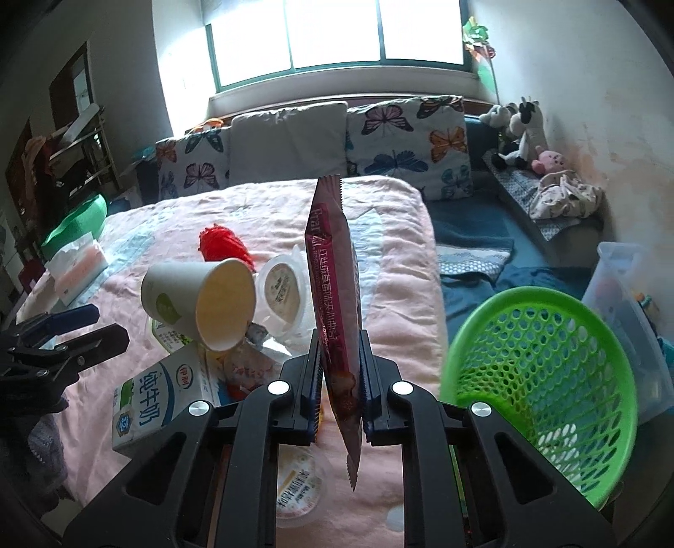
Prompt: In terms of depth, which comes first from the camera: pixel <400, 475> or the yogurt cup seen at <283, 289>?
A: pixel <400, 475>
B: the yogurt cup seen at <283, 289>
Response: A

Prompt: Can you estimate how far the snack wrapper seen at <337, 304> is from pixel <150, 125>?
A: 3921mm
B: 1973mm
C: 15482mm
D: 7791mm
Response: B

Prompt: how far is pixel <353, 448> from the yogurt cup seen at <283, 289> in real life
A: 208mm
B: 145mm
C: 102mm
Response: B

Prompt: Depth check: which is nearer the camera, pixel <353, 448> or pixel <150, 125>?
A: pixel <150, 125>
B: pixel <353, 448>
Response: B

